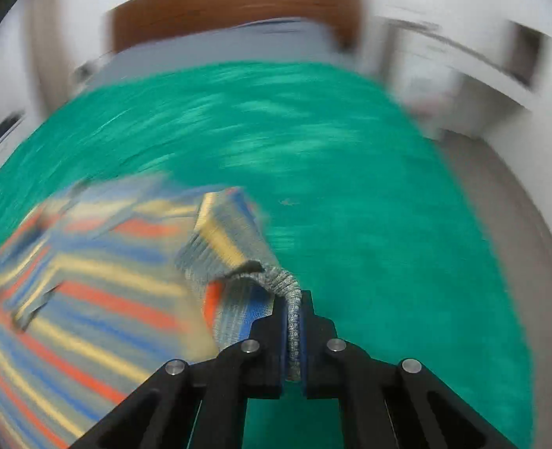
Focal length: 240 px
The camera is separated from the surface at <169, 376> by 60 mm.
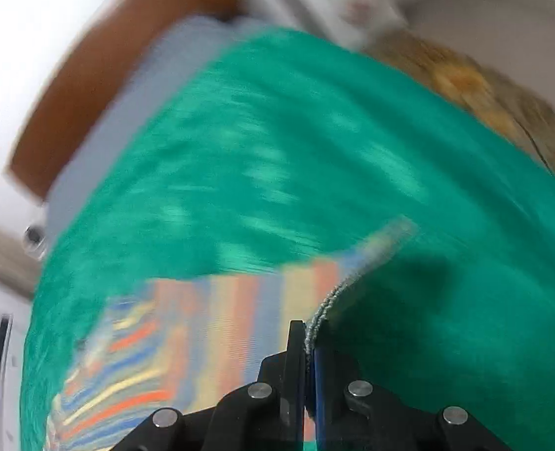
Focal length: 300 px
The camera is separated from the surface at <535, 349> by 98 mm.
